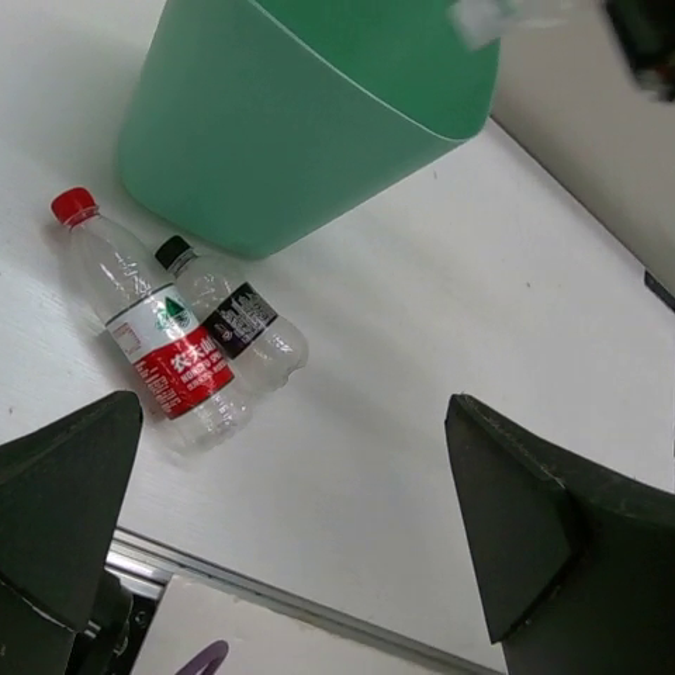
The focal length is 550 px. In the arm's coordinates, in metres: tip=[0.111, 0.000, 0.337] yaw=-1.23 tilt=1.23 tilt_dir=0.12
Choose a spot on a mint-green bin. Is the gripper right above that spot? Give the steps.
Mint-green bin: at (279, 111)
Spot straight below the gripper: (70, 465)
Error right in the image: about 0.055 m
Error up in the image: about 0.196 m
Image right, in the arm's axes = (cos(yaw), sin(yaw)) = (cos(-1.23), sin(-1.23)) = (0.334, -0.942)
Image up, in the arm's axes = (-sin(yaw), cos(yaw)) = (0.942, 0.334)
Move = error right * image right + error up * image up = 0.055 * (0.334, -0.942) + 0.196 * (0.942, 0.334) = (0.203, 0.014) m
Goal = tip + move = (0.111, 0.000) + (0.203, 0.014) = (0.314, 0.014) m
Length of the move = sqrt(0.203^2 + 0.014^2) = 0.203 m
Lined up (within 0.02 m)? 0.203 >= 0.02, so no
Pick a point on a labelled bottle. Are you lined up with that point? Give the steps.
Labelled bottle: at (134, 298)
Spot straight below the gripper: (70, 465)
Error right in the image: about 0.021 m
Error up in the image: about 0.121 m
Image right, in the arm's axes = (cos(yaw), sin(yaw)) = (cos(-1.23), sin(-1.23)) = (0.334, -0.942)
Image up, in the arm's axes = (-sin(yaw), cos(yaw)) = (0.942, 0.334)
Move = error right * image right + error up * image up = 0.021 * (0.334, -0.942) + 0.121 * (0.942, 0.334) = (0.121, 0.021) m
Goal = tip + move = (0.111, 0.000) + (0.121, 0.021) = (0.232, 0.021) m
Length of the move = sqrt(0.121^2 + 0.021^2) = 0.123 m
Lined up (within 0.02 m)? 0.123 >= 0.02, so no
